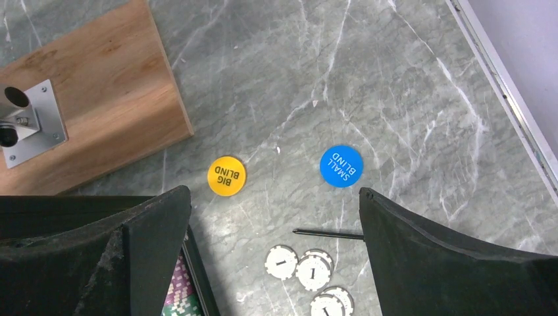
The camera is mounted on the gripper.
width (the yellow disc at [227, 171]): 5.0 cm
3D dist the wooden board at [103, 64] to the blue disc at [341, 166]: 36.0 cm
the blue disc at [341, 166] width (real): 5.0 cm
the blue disc at [341, 166] distance from lens: 34.0 cm
